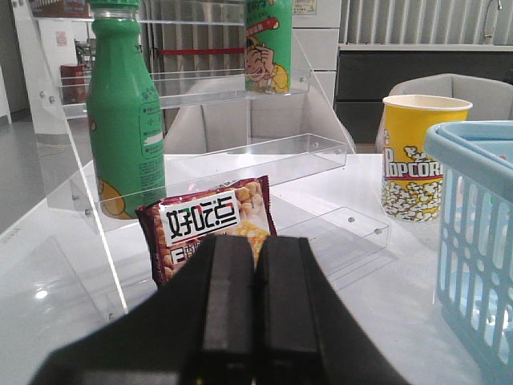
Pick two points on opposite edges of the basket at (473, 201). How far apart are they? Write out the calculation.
Actual size ≈ 21.5 cm
Edges: (468, 121), (468, 351)
Apparent size = 351 - 121 = 230 px
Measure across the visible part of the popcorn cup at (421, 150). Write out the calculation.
Actual size ≈ 19.8 cm
Edges: (413, 220), (428, 96)
Apparent size = sqrt((428 - 413)^2 + (220 - 96)^2) = 125 px
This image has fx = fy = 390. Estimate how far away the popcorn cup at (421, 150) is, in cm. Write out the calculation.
Depth = focal length * actual size / apparent size = 390 * 19.8 / 125 = 61.8 cm
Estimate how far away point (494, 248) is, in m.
0.300
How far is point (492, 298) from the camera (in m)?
0.313
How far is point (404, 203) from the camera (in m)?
0.599
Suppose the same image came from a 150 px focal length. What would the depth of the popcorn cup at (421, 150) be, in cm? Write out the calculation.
Depth = focal length * actual size / apparent size = 150 * 19.8 / 125 = 23.8 cm
